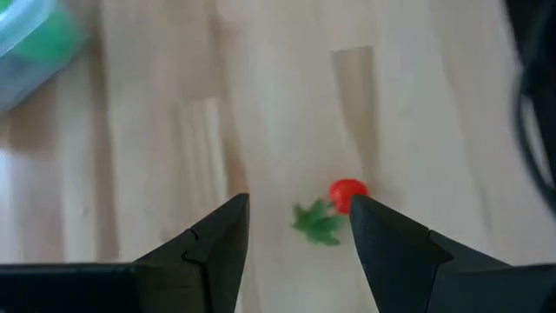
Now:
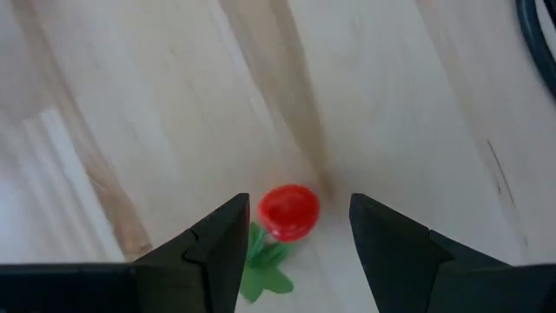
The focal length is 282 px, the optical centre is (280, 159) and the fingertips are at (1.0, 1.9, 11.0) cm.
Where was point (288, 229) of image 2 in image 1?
[346, 205]
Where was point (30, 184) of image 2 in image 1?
[183, 140]
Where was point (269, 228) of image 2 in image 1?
[334, 203]
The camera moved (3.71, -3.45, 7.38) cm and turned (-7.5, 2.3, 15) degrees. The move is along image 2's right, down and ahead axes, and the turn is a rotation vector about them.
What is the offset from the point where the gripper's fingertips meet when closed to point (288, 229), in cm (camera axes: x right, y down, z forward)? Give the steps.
Match in image 1: (346, 205)
Lens distortion: small
Without the rotation = (346, 205) rotated by (7.5, -2.3, -15) degrees = (338, 151)
Parallax in y = 151 − 229 = -78 px
Pixels from centre = 151 − 159 = -8 px
Depth = (focal length × move down − pixels from centre × move ahead) / parallax = (282 × (-3.45) − (-8) × 7.38) / (-78) = (-972.9 − (-59.04)) / (-78) = -913.86 / (-78) = 11.7 cm
Right of the camera = (x − centre x) × depth / focal length = (288 − 280) × 11.7 / 282 = 0.3 cm
Down from the camera = (y − centre y) × depth / focal length = (229 − 159) × 11.7 / 282 = 2.9 cm
Offset = (right, down, depth) − fingertips = (0.3, 2.9, 11.7) − (1.0, 1.9, 11.0) = (-0.7, 1.0, 0.7) cm
If I closed now, would that point be between the fingertips? maybe
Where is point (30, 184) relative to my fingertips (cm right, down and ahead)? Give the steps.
Match in image 1: (183, 140)
Lens distortion: small
Without the rotation = (183, 140) rotated by (7.5, -2.3, -15) degrees = (163, 130)
Parallax in x = 163 − 30 = 133 px
Pixels from centre = 163 − 280 = -117 px
Depth = (focal length × move right − pixels from centre × move ahead) / parallax = (282 × 3.71 − (-117) × 7.38) / 133 = (1046.22 − (-863.46)) / 133 = 1909.68 / 133 = 14.4 cm
Right of the camera = (x − centre x) × depth / focal length = (30 − 280) × 14.4 / 282 = -12.8 cm
Down from the camera = (y − centre y) × depth / focal length = (184 − 159) × 14.4 / 282 = 1.3 cm
Offset = (right, down, depth) − fingertips = (-12.8, 1.3, 14.4) − (1.0, 1.9, 11.0) = (-13.8, -0.6, 3.4) cm
If I closed now, would that point be between the fingertips? no
